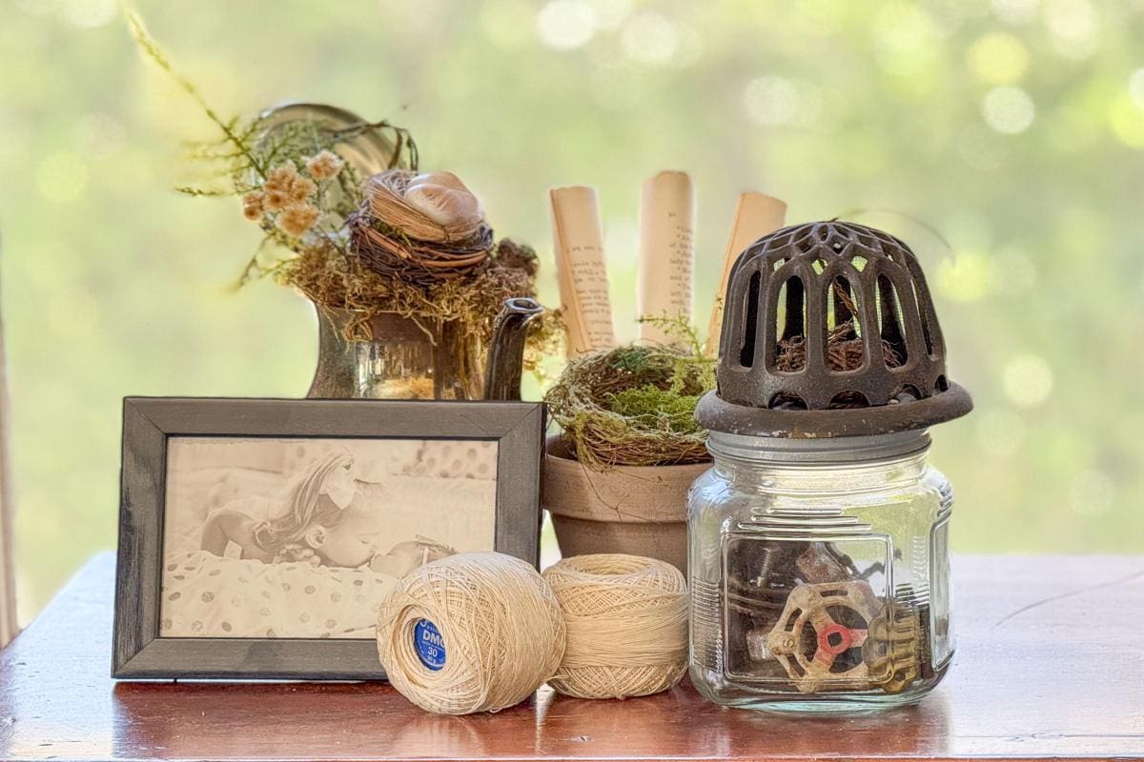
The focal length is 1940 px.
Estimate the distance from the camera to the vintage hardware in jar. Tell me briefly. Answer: 80.7 cm from the camera.
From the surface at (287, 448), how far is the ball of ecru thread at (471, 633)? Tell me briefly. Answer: Estimated: 14.5 cm.
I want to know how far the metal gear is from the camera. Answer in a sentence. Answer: The camera is 79.4 cm from the metal gear.
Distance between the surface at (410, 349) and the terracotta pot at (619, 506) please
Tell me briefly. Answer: roughly 12.7 cm
